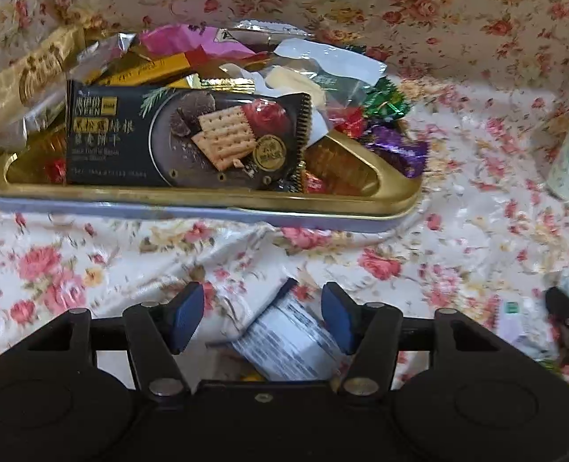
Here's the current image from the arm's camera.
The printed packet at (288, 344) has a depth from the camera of 15.9 cm.
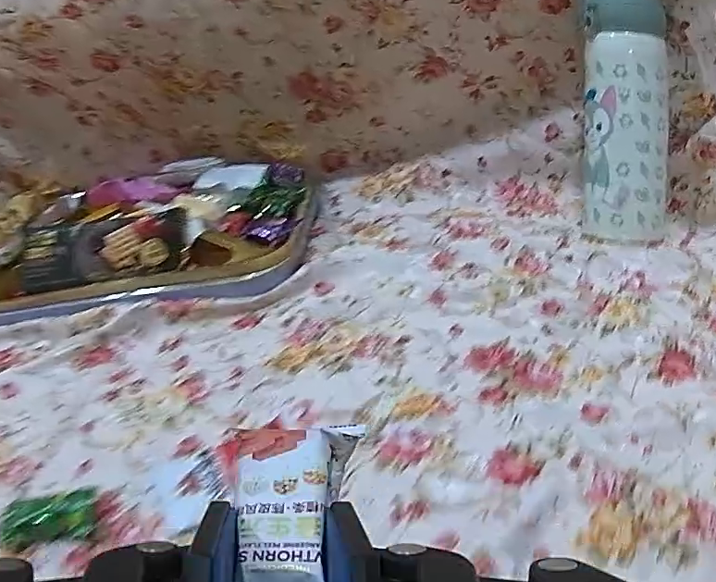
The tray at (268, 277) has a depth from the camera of 47.3 cm.
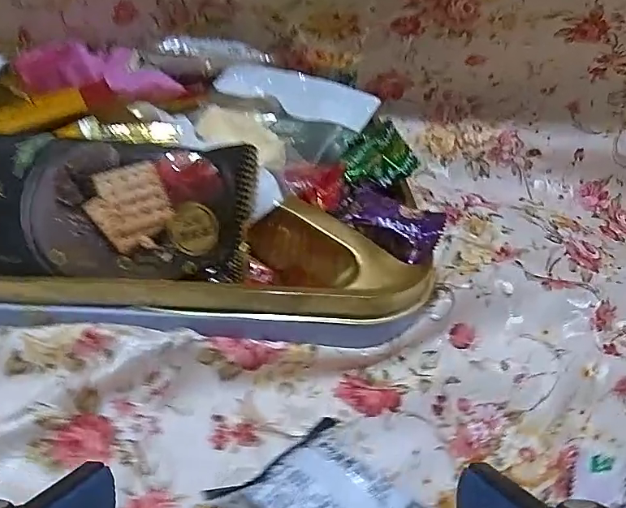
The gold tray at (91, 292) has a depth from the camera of 20.5 cm.
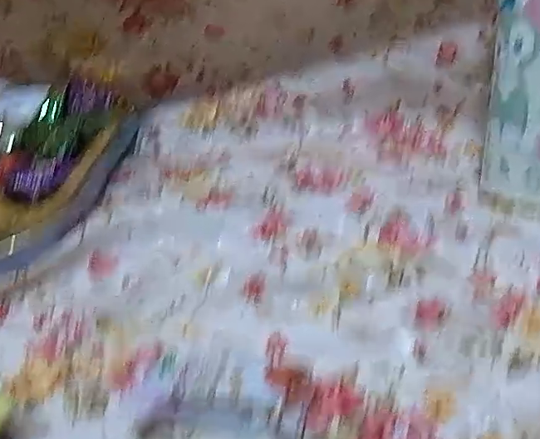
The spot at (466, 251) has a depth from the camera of 26.9 cm.
